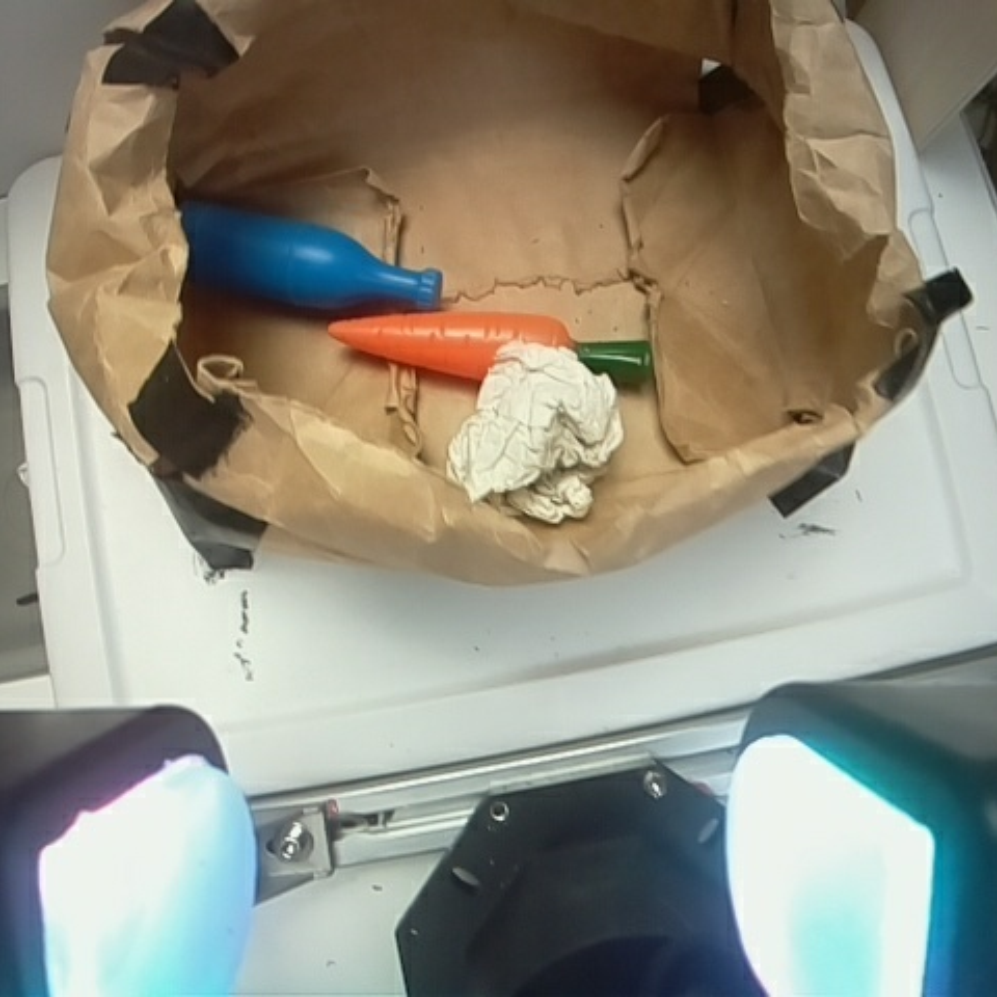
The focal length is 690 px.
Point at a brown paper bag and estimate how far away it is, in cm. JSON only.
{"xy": [539, 150], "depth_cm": 29.9}
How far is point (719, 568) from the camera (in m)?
0.28
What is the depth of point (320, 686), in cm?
28.0
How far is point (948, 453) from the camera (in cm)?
28.1
